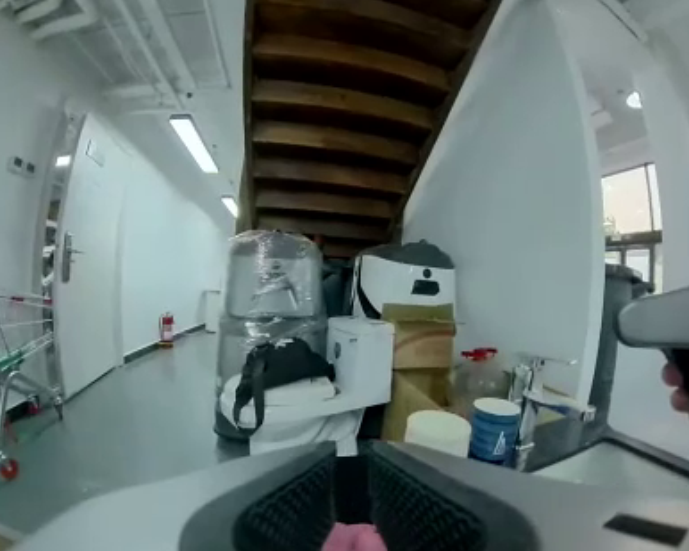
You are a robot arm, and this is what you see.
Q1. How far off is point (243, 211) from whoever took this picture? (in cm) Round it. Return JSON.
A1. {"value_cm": 220}

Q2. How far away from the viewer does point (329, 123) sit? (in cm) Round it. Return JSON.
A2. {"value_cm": 175}

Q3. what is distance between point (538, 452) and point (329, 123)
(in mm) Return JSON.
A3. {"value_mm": 1992}

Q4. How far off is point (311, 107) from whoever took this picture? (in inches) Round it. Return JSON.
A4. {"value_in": 62}

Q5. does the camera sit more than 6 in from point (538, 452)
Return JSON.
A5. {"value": true}

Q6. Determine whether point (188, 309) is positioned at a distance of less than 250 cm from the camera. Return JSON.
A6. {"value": false}

